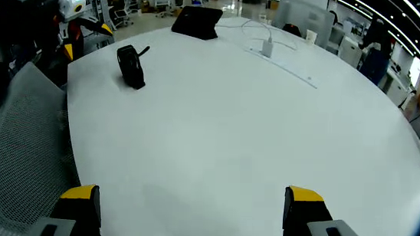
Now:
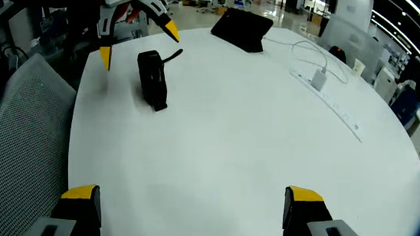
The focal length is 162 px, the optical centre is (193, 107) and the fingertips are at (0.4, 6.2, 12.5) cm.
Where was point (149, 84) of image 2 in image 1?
[128, 71]
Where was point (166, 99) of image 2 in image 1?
[144, 80]
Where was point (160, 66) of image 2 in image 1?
[136, 55]
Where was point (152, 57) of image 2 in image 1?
[129, 49]
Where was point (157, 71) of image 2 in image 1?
[134, 58]
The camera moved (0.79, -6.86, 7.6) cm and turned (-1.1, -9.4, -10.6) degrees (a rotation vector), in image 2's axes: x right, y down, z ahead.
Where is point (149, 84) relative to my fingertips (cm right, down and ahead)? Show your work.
Match in image 1: (128, 71)
Lens distortion: too large to triangulate
Depth: about 28.1 cm
Right of the camera: about -8.0 cm
Down from the camera: about -4.0 cm
From the fingertips = (right, down, depth) - fingertips = (-8.0, -4.0, 28.1) - (0.4, 6.2, 12.5) = (-8.4, -10.2, 15.6) cm
Between the fingers? no
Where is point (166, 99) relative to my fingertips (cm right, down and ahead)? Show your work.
Match in image 1: (144, 80)
Lens distortion: small
Corrected for the turn = (144, 80) rotated by (1.1, 9.4, 10.6) degrees = (177, 72)
Disparity in y = 72 - 99 = -27 px
Pixels from centre = 72 - 107 = -35 px
Depth = (focal length * move down - pixels from centre * move ahead) / disparity = (162 * (-6.86) - (-35) * 7.6) / (-27) = (-1111.32 - (-266)) / (-27) = -845.32 / (-27) = 31.3 cm
Right of the camera = (x - centre x) * depth / focal length = (166 - 193) * 31.3 / 162 = -5.2 cm
Down from the camera = (y - centre y) * depth / focal length = (99 - 107) * 31.3 / 162 = -1.5 cm
From the fingertips = (right, down, depth) - fingertips = (-5.2, -1.5, 31.3) - (0.4, 6.2, 12.5) = (-5.6, -7.7, 18.8) cm
Between the fingers? no
